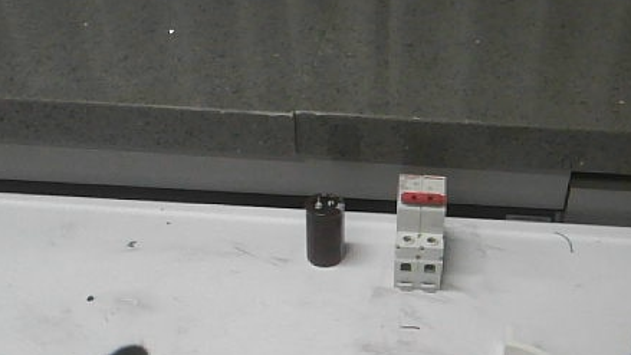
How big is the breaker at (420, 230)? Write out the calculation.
Actual span ≈ 8.4 cm
Endpoints: (418, 287), (423, 175)
Apparent span = sqrt((423 - 418)^2 + (287 - 175)^2) = 112 px
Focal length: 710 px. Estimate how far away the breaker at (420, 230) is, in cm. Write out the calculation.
Distance from the camera = focal length * actual span / apparent span = 710 * 8.4 / 112 = 53.2 cm
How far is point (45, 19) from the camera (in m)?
0.704
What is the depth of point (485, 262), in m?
0.563
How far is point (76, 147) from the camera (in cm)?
59.4
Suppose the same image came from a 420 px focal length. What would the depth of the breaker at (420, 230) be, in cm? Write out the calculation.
Distance from the camera = focal length * actual span / apparent span = 420 * 8.4 / 112 = 31.5 cm
